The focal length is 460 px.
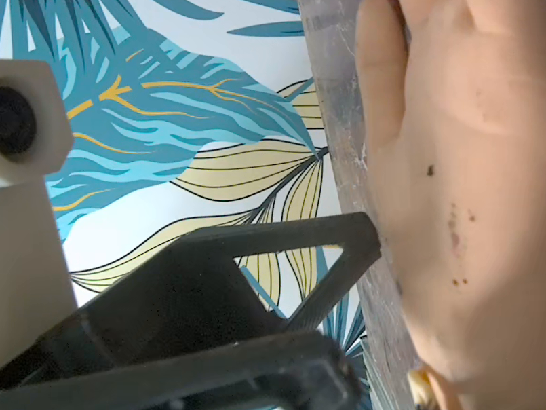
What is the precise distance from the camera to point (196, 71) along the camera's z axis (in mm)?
625

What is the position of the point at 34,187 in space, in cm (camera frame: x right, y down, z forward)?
(-7.0, -0.6, 17.0)

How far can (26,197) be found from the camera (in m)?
0.168

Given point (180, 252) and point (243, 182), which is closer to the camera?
point (180, 252)

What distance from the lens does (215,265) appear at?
199 millimetres

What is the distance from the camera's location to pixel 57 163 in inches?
6.42

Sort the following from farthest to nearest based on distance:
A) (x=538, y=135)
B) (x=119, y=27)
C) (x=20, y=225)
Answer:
(x=119, y=27), (x=20, y=225), (x=538, y=135)

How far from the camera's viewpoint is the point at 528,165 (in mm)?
80

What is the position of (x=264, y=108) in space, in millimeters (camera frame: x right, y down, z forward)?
(-5, -121, 633)

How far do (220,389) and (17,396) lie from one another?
0.040 metres

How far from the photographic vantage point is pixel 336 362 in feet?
0.307

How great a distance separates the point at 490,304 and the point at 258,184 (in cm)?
56.6

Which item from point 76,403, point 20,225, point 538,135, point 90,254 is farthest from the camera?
point 90,254

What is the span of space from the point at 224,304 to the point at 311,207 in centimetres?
46.4

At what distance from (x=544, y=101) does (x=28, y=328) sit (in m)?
0.159

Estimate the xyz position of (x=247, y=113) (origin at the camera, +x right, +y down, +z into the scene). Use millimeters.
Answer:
(-27, -114, 634)

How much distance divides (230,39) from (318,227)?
490 millimetres

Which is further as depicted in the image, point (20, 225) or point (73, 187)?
point (73, 187)

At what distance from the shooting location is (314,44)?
1.588 ft

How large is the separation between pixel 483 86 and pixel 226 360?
0.235 ft

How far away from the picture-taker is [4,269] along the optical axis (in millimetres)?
160

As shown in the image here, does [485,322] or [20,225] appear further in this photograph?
[20,225]

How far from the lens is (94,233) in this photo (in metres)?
0.655
